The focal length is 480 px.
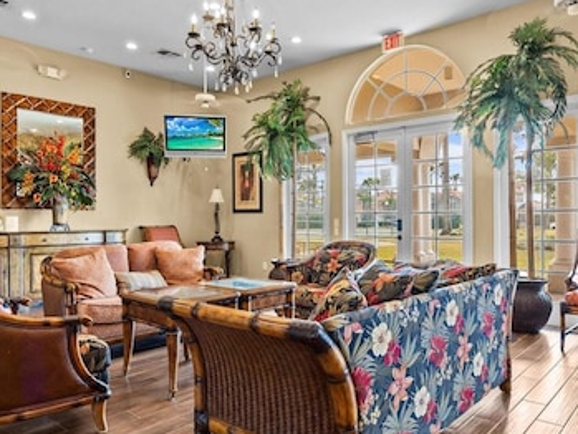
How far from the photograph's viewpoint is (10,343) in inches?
90.8

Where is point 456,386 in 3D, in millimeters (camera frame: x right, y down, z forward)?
(858, 874, 2407)

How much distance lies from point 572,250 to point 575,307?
1.03 m

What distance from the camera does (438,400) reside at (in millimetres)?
2261

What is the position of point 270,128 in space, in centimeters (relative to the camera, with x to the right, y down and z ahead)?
(-24, -117, 659)

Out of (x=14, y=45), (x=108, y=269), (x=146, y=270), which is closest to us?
(x=108, y=269)

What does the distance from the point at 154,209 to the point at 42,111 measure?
2099 millimetres

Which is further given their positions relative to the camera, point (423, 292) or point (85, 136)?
point (85, 136)

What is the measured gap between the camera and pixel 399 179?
6194 mm

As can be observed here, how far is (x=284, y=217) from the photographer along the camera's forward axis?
296 inches

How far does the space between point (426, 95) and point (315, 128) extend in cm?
168

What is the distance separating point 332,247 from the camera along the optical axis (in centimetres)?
516

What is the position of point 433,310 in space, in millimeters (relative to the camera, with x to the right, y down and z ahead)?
(655, 429, 2153)

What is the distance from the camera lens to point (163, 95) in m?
7.95

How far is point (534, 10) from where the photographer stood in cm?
506

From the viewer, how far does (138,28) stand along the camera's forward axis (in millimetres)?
5936

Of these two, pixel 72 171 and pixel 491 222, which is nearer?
pixel 491 222

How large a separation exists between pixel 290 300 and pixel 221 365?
5.75 feet

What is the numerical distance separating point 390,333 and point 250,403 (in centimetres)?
71

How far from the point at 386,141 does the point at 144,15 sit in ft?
10.7

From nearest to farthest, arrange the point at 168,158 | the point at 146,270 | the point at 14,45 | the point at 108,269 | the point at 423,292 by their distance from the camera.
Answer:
1. the point at 423,292
2. the point at 108,269
3. the point at 146,270
4. the point at 14,45
5. the point at 168,158

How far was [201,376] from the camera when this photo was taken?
2.31m

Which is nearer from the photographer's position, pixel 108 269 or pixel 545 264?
pixel 108 269
